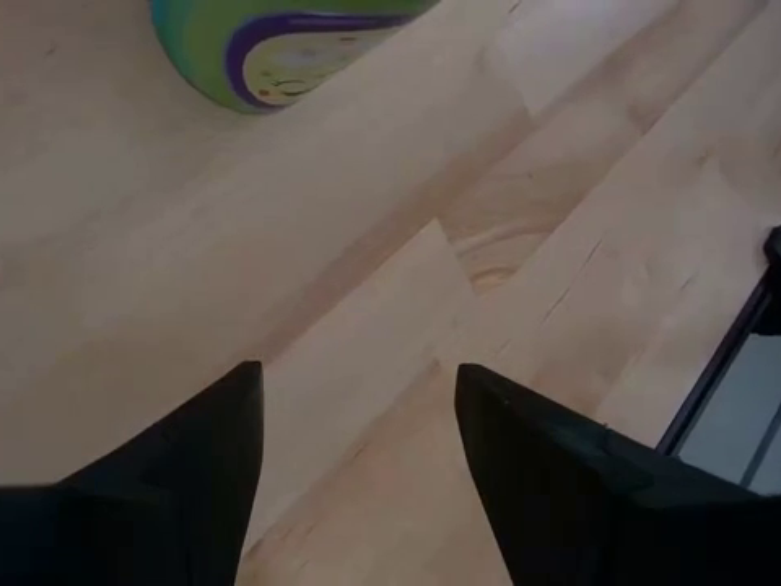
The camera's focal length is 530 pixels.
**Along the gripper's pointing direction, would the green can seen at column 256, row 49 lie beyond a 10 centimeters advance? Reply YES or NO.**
NO

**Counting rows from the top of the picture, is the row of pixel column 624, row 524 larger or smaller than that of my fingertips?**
larger

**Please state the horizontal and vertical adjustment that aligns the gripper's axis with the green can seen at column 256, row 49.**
2.7 centimeters to the left; 6.9 centimeters up

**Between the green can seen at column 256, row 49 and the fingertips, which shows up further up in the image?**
the green can seen at column 256, row 49

